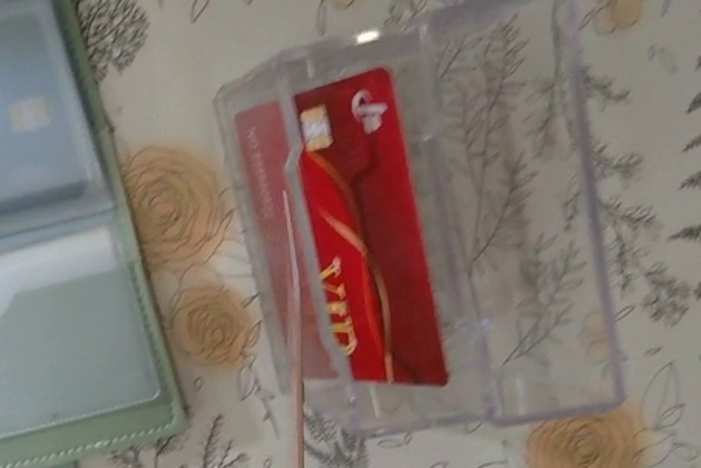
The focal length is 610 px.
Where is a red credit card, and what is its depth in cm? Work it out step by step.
Position in the image: (360, 201)
Edge pixels: (339, 82), (394, 380)
Apparent size = √((394 − 339)² + (380 − 82)²) = 303 px
True size ≈ 8.3 cm
Distance = focal length × true size ÷ apparent size = 610 × 8.3 ÷ 303 = 16.7 cm
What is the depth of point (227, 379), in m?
0.205
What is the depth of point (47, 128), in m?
0.177
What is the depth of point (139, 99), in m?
0.189
